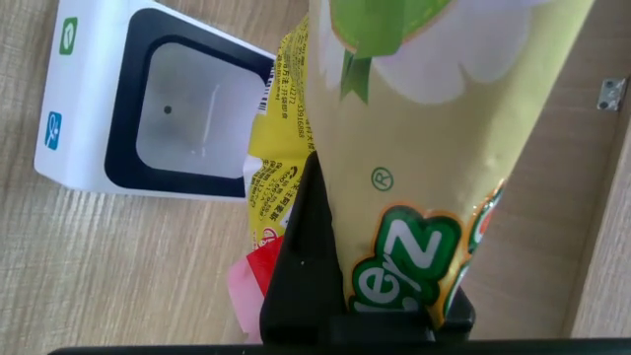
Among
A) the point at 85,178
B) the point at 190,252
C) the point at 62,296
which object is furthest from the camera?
the point at 190,252

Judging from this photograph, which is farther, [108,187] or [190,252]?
[190,252]

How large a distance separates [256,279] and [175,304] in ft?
0.573

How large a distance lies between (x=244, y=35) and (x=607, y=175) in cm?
28.7

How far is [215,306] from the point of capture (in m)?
0.266

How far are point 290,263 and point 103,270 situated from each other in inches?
6.98

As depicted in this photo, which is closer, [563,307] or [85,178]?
[85,178]

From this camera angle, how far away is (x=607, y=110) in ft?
0.860

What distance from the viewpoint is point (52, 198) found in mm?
169

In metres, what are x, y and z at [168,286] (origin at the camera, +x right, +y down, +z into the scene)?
(-0.106, 0.079, 0.230)

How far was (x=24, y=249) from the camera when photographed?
0.542 ft

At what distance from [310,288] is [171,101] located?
0.114 metres

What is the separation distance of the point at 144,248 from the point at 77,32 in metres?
0.134

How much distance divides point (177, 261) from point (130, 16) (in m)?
0.164

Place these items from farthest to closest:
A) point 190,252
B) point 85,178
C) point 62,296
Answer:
point 190,252 → point 62,296 → point 85,178

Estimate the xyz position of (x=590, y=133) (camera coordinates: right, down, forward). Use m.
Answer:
(0.234, -0.036, 0.274)

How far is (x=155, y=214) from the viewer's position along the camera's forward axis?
21.1cm

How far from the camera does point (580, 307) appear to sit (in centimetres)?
23.3

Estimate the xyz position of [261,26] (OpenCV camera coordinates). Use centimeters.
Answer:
(-4.0, -11.0, 23.6)

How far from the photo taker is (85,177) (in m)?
0.137

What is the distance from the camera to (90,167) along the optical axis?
5.38 inches

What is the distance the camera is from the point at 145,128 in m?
0.142
